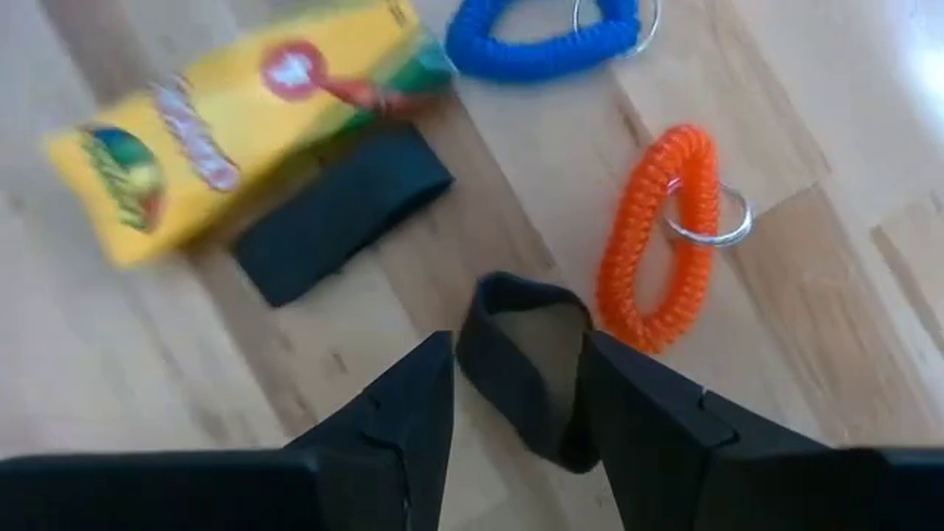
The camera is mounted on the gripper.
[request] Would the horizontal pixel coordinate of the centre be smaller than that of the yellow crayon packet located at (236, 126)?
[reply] No
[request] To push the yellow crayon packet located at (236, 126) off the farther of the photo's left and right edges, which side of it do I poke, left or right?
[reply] Left
